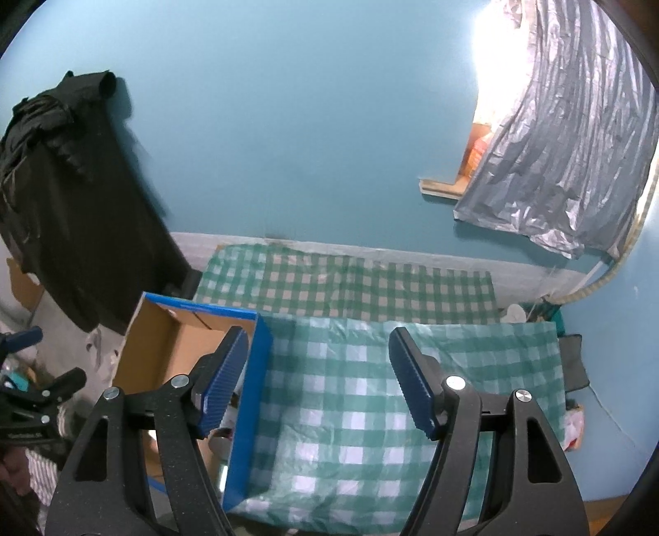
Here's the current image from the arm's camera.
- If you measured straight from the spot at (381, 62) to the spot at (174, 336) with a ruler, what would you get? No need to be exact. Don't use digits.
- twenty-eight inches
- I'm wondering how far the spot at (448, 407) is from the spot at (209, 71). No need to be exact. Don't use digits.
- twenty-nine inches
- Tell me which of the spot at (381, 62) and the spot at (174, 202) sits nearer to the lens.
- the spot at (381, 62)
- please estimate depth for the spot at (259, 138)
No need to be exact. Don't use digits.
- twenty-four inches
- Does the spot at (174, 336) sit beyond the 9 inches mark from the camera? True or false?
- true
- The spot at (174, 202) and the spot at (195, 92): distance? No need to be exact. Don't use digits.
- nineteen inches
